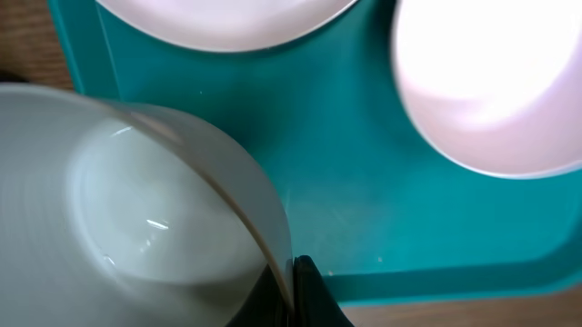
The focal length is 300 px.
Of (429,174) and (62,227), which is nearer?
(62,227)

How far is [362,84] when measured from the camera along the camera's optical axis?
17.1cm

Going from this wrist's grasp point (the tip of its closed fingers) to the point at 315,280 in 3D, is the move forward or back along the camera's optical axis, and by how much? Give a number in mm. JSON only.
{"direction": "back", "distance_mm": 21}

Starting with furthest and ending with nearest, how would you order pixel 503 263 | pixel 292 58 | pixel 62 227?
pixel 503 263, pixel 292 58, pixel 62 227

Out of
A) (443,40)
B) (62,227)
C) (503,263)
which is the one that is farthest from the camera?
(503,263)

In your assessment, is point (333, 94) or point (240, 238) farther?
point (333, 94)

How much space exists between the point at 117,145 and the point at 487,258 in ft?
0.77

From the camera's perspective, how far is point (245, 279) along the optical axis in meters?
0.13

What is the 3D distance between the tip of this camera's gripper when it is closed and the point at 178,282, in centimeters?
6.8

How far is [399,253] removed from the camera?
0.20 meters

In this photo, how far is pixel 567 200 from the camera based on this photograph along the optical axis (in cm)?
18.8

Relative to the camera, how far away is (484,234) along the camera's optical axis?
0.20 m

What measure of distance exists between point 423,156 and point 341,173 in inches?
2.03

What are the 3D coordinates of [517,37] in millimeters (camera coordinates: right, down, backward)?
(115, -65, -149)

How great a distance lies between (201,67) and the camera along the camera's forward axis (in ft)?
0.56

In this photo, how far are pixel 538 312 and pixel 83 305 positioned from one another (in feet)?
0.94

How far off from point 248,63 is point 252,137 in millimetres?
44

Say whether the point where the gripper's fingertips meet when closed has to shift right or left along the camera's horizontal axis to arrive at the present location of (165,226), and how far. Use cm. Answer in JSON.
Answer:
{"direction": "left", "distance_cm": 5.8}

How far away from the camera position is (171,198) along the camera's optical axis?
0.439 feet

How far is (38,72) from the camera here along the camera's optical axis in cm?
17.6

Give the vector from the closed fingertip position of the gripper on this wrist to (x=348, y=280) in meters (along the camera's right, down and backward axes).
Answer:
(0.041, 0.048, -0.112)

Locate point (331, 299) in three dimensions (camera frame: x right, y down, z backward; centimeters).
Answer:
(0.9, 3.0, -6.5)

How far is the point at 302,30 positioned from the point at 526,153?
12.5 cm

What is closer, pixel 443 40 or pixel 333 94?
pixel 443 40

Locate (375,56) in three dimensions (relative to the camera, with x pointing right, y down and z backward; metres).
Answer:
(0.047, -0.061, -0.167)

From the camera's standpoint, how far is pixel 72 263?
0.12 m

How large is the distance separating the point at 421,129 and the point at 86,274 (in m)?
0.16
